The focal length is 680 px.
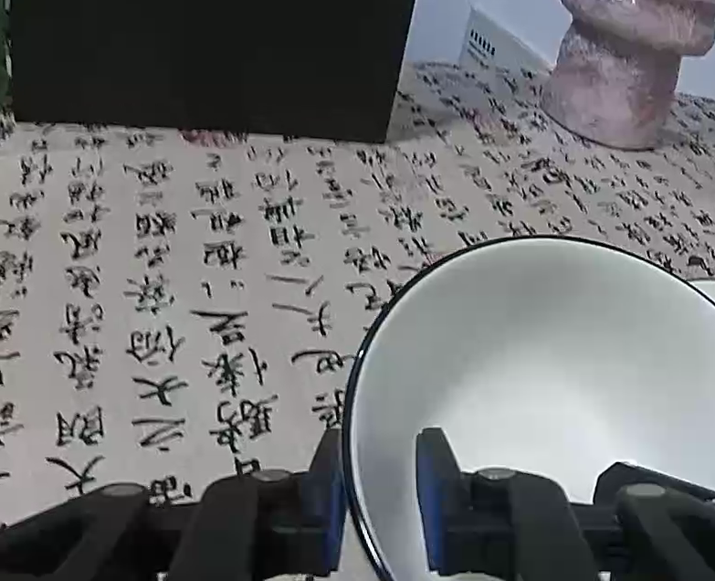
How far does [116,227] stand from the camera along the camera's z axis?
13.74 inches

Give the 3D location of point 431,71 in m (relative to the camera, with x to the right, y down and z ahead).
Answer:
(0.068, -0.204, 0.612)

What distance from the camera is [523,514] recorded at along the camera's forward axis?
9.1 cm

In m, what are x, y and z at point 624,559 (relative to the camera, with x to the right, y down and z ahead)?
(0.038, 0.039, 0.088)

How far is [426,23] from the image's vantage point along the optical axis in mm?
1792

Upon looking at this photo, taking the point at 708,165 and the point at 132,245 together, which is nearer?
the point at 132,245

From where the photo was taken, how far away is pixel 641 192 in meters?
0.485

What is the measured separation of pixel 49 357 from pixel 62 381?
0.052 feet

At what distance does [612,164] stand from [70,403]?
1.446 feet

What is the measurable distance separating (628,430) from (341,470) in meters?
0.104

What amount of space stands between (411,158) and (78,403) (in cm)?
28.2

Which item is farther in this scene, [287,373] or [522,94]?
[522,94]

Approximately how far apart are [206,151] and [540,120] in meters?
0.287

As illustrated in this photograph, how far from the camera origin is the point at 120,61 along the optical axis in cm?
40.6

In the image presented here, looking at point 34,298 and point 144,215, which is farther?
point 144,215

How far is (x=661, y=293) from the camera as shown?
177 millimetres

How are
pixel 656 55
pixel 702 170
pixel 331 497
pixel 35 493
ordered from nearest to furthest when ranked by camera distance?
pixel 331 497
pixel 35 493
pixel 656 55
pixel 702 170

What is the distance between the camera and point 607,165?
513 millimetres

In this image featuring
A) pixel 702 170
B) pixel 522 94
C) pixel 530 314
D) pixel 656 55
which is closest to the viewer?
pixel 530 314

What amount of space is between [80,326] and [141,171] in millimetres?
138

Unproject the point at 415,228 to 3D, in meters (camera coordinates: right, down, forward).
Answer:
(0.034, -0.036, 0.394)

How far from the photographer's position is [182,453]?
24.7cm

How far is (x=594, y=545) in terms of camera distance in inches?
3.64
